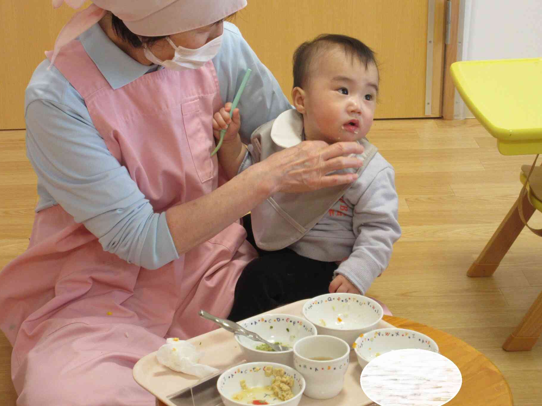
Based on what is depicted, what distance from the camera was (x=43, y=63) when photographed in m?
1.35

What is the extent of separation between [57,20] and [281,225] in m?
1.99

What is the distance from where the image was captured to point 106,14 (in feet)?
4.34

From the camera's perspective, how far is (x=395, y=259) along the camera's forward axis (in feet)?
7.05

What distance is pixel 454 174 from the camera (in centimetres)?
265

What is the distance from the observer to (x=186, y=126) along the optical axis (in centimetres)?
143

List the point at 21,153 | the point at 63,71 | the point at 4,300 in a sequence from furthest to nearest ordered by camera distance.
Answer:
the point at 21,153
the point at 4,300
the point at 63,71

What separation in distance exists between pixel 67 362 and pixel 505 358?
1067 mm

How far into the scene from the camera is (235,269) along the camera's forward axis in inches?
60.9

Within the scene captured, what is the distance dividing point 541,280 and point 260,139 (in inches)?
40.1

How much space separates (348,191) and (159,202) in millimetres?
412

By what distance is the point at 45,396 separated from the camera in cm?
124

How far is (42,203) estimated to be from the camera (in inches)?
58.6

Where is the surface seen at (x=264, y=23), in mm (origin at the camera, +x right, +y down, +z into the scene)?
(-28, -831, 3069)

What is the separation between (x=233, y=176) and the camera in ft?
5.42

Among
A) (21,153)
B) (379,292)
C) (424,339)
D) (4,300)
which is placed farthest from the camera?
(21,153)

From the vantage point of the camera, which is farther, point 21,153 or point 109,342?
point 21,153

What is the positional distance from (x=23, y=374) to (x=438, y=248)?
1364 millimetres

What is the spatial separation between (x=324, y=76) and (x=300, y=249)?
41 cm

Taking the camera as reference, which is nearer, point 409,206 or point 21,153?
point 409,206

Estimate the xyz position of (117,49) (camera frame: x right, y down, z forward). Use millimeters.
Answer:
(-304, -303, 1318)

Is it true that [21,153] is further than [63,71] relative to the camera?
Yes

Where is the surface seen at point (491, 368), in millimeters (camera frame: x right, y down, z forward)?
(353, 264, 1062)
